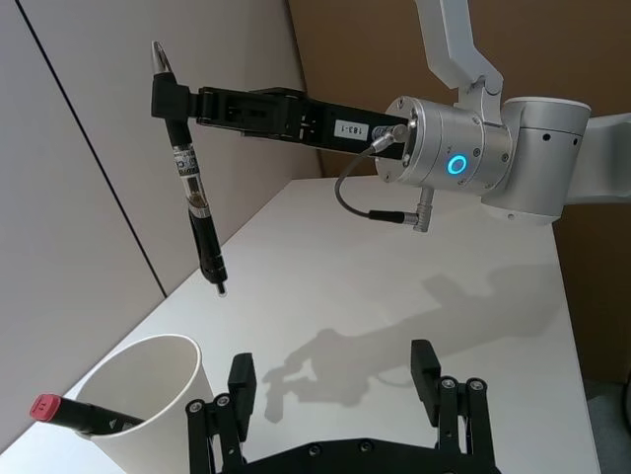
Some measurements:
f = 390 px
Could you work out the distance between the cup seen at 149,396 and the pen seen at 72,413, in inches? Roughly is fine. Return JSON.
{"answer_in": 3}

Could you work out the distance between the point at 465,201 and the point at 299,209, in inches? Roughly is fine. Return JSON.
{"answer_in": 12}

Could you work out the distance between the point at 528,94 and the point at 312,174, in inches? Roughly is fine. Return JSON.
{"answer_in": 19}

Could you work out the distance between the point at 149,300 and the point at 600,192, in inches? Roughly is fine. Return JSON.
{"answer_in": 21}

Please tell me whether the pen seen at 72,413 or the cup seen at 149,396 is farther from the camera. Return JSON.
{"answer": "cup"}

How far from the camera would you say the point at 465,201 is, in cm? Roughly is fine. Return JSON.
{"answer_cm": 65}

